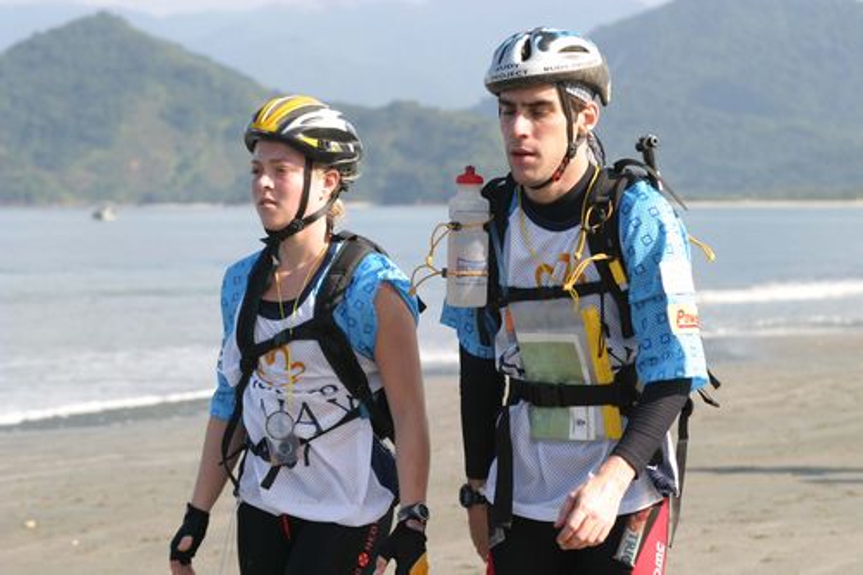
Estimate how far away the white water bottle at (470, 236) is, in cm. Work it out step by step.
Edges: (469, 165), (465, 308)
Physical size ≈ 36.7 cm
Size in the image = sqrt((469 - 465)^2 + (308 - 165)^2) = 143 px
Focal length ≈ 3100 px
Distance = focal length * physical size / size in the image = 3100 * 36.7 / 143 = 795.6 cm
